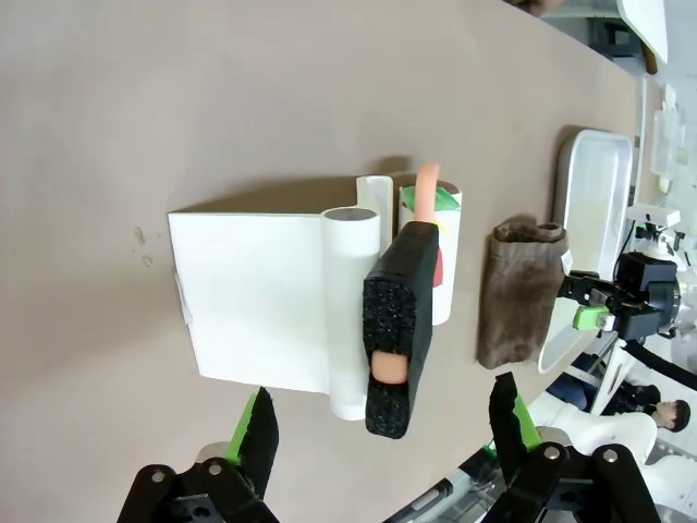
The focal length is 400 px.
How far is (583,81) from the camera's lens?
0.44 metres

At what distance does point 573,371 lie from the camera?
75.32 inches

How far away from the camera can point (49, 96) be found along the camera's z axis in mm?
137

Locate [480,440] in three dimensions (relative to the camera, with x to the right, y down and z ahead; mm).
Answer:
(202, 265, 542)

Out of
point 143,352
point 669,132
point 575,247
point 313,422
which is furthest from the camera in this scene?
point 669,132

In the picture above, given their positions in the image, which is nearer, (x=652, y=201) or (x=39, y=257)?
(x=39, y=257)

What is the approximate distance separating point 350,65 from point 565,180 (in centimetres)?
32.4

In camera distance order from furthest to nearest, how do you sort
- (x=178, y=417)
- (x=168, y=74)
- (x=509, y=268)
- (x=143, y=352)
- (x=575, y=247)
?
(x=575, y=247) → (x=509, y=268) → (x=178, y=417) → (x=143, y=352) → (x=168, y=74)

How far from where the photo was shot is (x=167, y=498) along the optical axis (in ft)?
0.24

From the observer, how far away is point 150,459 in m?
0.23

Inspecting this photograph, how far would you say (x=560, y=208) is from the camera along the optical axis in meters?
0.44

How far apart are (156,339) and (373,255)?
0.452 feet

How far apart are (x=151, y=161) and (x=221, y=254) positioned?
6.1 cm

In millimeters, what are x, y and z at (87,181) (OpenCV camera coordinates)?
(-129, -42, 163)

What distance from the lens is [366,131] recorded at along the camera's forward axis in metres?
0.26

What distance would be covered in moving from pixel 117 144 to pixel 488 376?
47.8 centimetres

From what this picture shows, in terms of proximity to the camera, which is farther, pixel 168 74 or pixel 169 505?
pixel 168 74

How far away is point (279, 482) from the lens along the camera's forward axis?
12.08 inches

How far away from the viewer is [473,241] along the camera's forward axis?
366 millimetres

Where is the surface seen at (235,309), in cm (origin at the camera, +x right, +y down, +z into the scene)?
(-6.0, 2.3, 20.6)

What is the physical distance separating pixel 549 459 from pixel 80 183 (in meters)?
0.22

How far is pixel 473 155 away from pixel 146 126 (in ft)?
0.87

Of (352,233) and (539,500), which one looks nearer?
(539,500)
